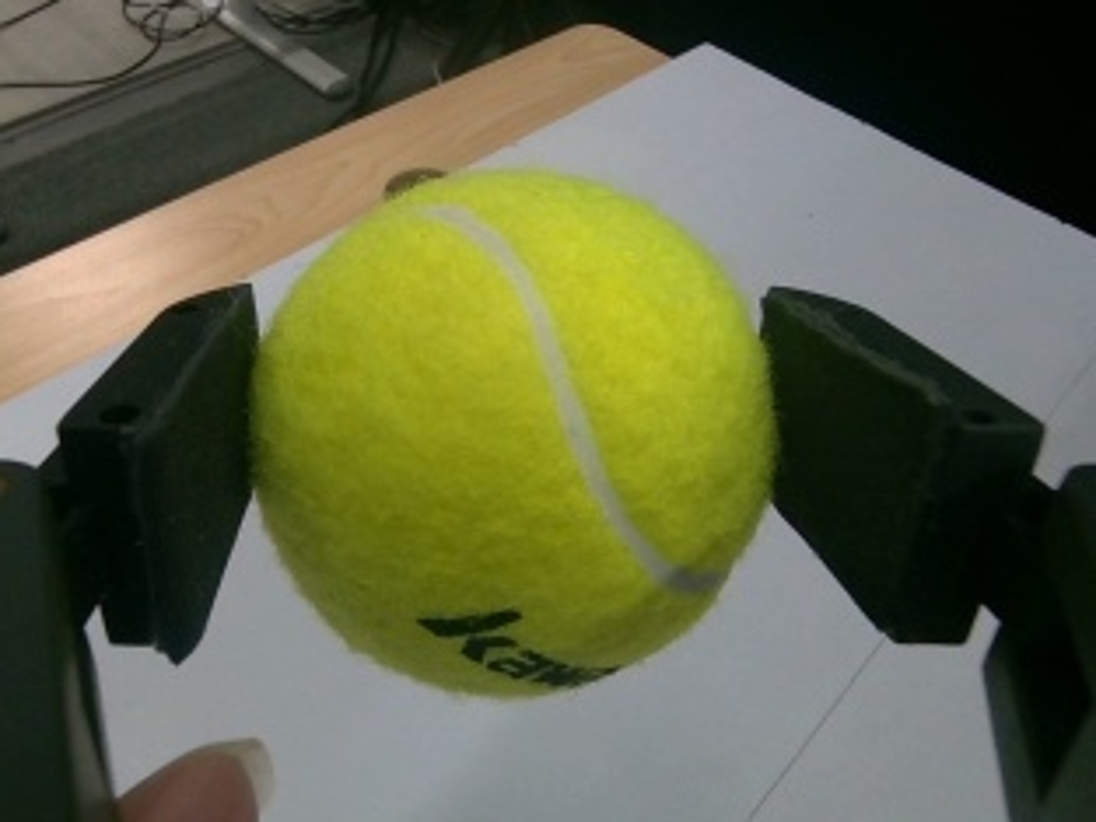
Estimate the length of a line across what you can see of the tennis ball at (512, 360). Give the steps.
Physical size: about 5.4 cm
Edge pixels: (512, 173), (512, 694)
Apparent size = 694 - 173 = 521 px
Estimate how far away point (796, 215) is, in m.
0.42
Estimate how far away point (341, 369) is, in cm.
7.1
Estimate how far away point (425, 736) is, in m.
0.24
